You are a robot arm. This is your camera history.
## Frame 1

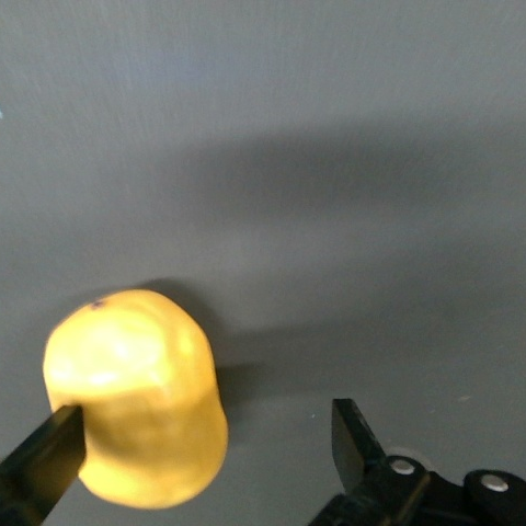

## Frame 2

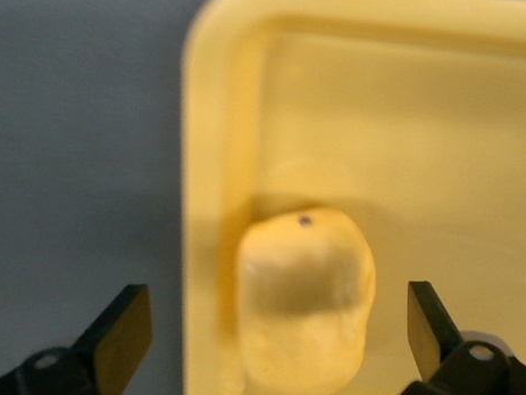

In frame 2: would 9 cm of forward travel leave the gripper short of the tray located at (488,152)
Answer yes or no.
no

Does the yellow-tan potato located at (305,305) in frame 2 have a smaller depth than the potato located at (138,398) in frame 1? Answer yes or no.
no

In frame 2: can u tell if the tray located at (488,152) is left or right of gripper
right

